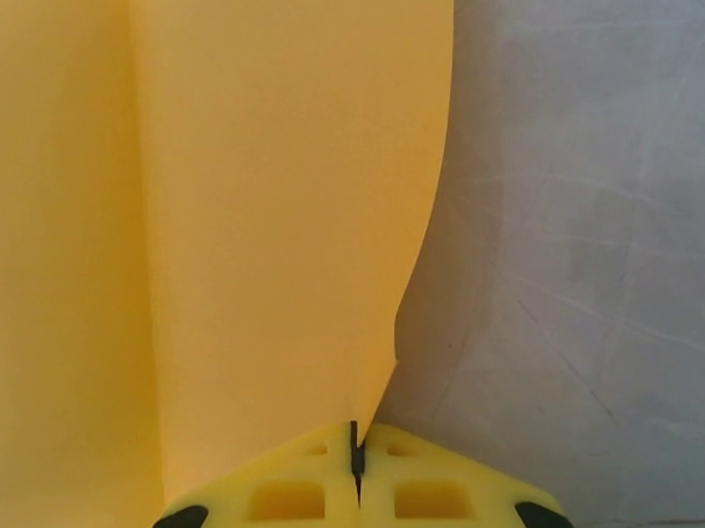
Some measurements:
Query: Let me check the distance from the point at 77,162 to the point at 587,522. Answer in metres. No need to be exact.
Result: The distance is about 0.14 metres.
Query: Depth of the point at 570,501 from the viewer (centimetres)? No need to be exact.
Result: Estimated at 8 centimetres.
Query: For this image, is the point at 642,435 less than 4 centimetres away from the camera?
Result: nope
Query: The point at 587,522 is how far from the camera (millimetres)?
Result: About 76 millimetres.
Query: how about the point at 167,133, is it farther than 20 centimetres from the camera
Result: nope
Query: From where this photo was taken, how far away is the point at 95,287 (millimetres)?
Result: Roughly 133 millimetres.
